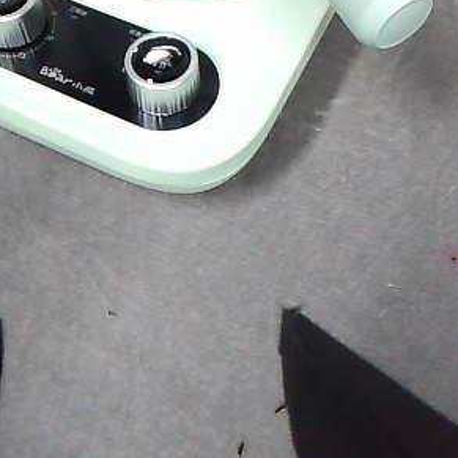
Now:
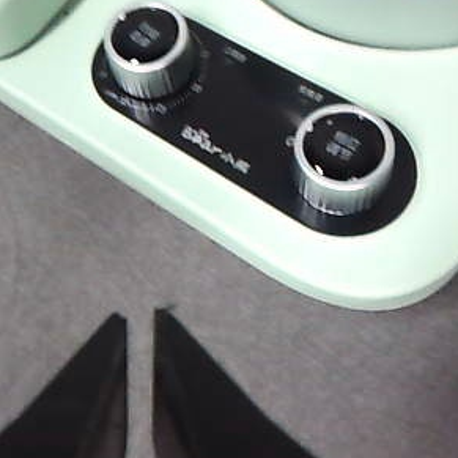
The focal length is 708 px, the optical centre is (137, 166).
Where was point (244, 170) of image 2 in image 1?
[91, 93]
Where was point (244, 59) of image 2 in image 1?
[86, 14]
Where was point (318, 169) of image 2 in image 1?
[145, 78]
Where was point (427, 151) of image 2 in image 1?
[226, 66]
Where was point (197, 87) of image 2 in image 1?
[50, 37]
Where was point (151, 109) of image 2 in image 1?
[14, 56]
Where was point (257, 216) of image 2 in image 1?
[103, 123]
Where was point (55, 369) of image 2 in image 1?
out of view
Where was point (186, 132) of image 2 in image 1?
[43, 71]
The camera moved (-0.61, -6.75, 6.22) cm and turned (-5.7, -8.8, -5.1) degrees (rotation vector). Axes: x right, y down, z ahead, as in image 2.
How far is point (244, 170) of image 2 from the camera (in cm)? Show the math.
Match in image 1: (91, 93)
Lens distortion: small
With the camera's turn undone = (91, 93) rotated by (5.7, 8.8, 5.1) degrees = (210, 22)
Parallax in y = 22 − 170 = -148 px
Pixels from centre = 22 − 166 = -144 px
Depth = (focal length × move down − pixels from centre × move ahead) ÷ parallax = (708 × (-6.75) − (-144) × 6.22) ÷ (-148) = (-4779 − (-895.68)) ÷ (-148) = -3883.32 ÷ (-148) = 26.2 cm
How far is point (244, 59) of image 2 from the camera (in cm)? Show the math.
Match in image 1: (86, 14)
Lens distortion: small
With the camera's turn undone = (86, 14) rotated by (5.7, 8.8, 5.1) degrees = (212, -61)
Parallax in y = -61 − 59 = -120 px
Pixels from centre = -61 − 166 = -227 px
Depth = (focal length × move down − pixels from centre × move ahead) ÷ parallax = (708 × (-6.75) − (-227) × 6.22) ÷ (-120) = (-4779 − (-1411.94)) ÷ (-120) = -3367.06 ÷ (-120) = 28.1 cm
